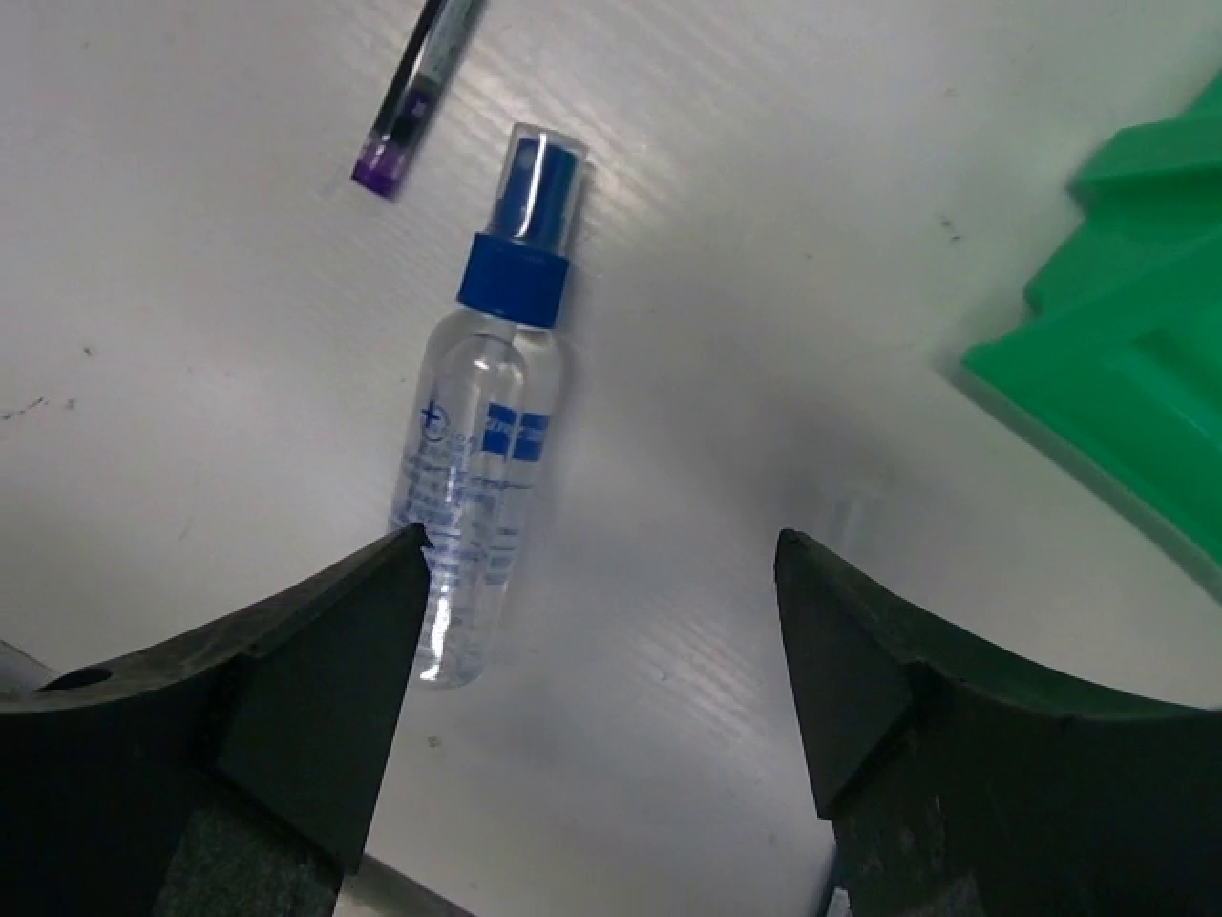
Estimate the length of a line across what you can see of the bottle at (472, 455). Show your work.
Real size ≈ 14.1 cm
Opposite edges: (420, 682), (548, 131)
Size in the image = √((548 - 420)² + (682 - 131)²) = 566 px
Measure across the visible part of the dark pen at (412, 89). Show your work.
Real size ≈ 1.0 cm
Opposite edges: (392, 80), (435, 100)
Size in the image = √((435 - 392)² + (100 - 80)²) = 47 px
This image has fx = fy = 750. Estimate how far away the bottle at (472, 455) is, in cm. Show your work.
Distance from the camera = focal length × real size / size in the image = 750 × 14.1 / 566 = 18.7 cm
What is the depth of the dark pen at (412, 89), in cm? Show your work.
Distance from the camera = focal length × real size / size in the image = 750 × 1.0 / 47 = 16.0 cm
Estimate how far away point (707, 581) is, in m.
0.202
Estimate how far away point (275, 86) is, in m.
0.174
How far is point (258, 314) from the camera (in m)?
0.187
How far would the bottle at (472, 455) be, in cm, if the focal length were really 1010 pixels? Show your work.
Distance from the camera = focal length × real size / size in the image = 1010 × 14.1 / 566 = 25.2 cm
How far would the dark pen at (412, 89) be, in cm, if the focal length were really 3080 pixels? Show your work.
Distance from the camera = focal length × real size / size in the image = 3080 × 1.0 / 47 = 65.5 cm
